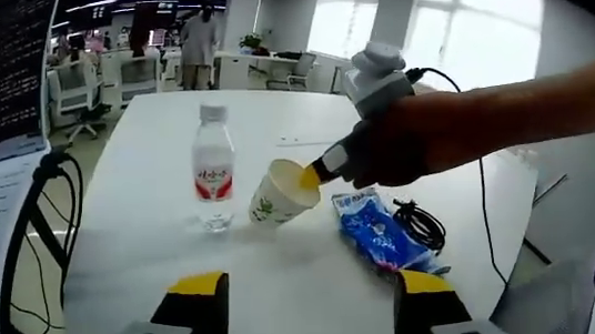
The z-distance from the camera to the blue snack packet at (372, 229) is 34.2 cm.
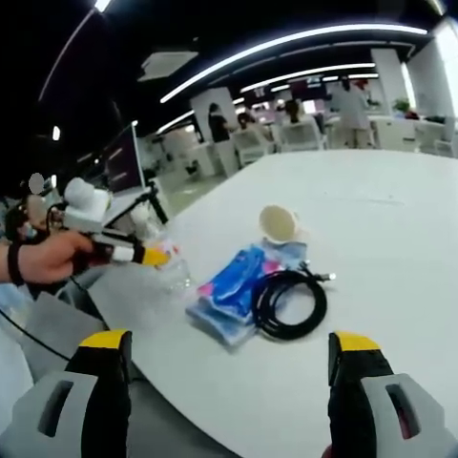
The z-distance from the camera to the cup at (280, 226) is 36.0 cm.
